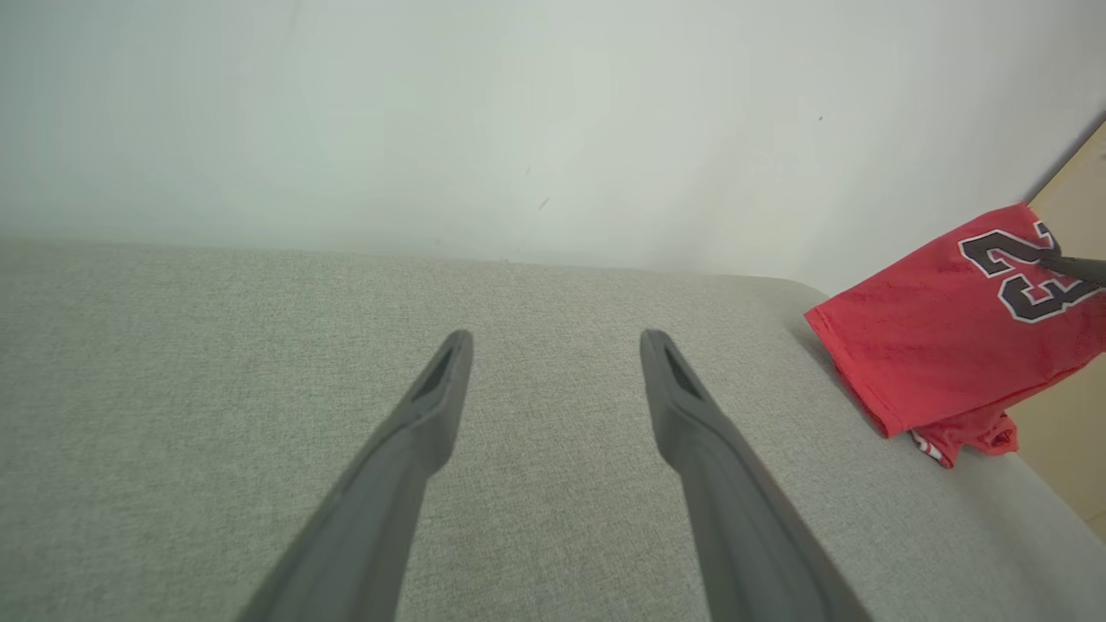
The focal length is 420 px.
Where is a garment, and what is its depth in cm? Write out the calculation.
Location: (965, 329)
Opposite edges: (921, 248), (1013, 403)
Apparent size = √((1013 - 921)² + (403 - 248)²) = 180 px
Actual size ≈ 14.5 cm
Distance = focal length × actual size / apparent size = 420 × 14.5 / 180 = 33.8 cm
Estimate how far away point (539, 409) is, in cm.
23.3
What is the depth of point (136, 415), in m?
0.17
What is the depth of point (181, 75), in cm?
31.8
